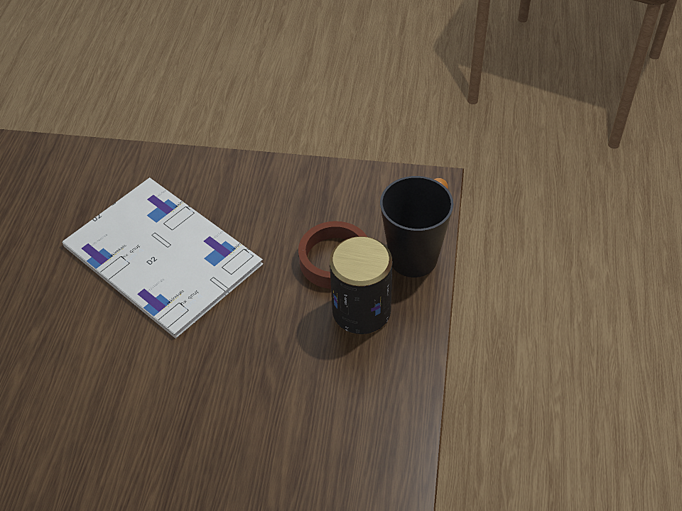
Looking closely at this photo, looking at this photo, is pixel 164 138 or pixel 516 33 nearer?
pixel 164 138

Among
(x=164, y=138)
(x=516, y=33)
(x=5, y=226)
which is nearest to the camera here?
(x=5, y=226)

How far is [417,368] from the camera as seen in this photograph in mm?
1108

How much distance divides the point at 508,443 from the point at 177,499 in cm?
94.7

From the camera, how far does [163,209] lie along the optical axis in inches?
49.81

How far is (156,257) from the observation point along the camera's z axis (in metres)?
1.212

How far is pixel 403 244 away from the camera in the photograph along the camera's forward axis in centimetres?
113.1

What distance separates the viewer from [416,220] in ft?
3.944

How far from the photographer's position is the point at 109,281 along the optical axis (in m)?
1.191

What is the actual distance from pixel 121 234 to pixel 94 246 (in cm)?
4.0

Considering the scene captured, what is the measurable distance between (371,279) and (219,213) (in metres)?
0.308

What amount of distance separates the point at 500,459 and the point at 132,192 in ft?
3.021

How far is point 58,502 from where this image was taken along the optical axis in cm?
101.3

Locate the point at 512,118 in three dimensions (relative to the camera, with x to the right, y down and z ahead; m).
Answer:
(0.445, -0.354, 2.373)

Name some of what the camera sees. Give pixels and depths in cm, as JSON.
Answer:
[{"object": "book", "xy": [163, 256], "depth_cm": 121.3}]

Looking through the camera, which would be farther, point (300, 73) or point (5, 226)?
point (300, 73)

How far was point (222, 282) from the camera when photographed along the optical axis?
1.184m

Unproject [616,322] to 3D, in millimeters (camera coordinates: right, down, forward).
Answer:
(593, 145, 1973)
